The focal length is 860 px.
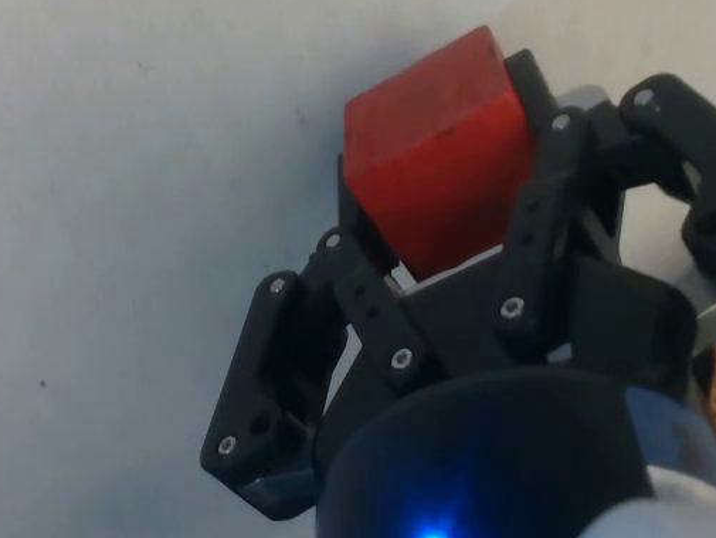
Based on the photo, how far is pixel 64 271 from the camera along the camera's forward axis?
1.127ft

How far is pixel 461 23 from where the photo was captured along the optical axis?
0.973ft

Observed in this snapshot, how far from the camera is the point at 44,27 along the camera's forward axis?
289 millimetres

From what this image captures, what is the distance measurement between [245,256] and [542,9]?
145 mm

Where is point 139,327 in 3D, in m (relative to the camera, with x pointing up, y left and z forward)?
(-0.024, 0.092, 0.361)

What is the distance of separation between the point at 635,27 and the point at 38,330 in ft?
0.85

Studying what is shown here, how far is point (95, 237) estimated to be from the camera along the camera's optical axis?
1.101 feet

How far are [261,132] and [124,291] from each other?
3.60 inches

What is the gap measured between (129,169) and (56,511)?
193mm

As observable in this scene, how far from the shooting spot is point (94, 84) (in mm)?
301

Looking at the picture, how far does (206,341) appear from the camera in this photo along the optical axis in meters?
0.37

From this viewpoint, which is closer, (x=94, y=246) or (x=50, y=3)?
(x=50, y=3)

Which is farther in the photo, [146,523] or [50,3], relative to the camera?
[146,523]

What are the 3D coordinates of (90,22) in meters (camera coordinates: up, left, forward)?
(0.083, 0.090, 0.289)

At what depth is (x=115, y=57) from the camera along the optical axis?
0.30 m

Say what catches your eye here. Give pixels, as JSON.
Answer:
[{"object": "red cube", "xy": [435, 165]}]

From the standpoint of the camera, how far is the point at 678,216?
1.134 feet

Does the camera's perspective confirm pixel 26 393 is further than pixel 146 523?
No
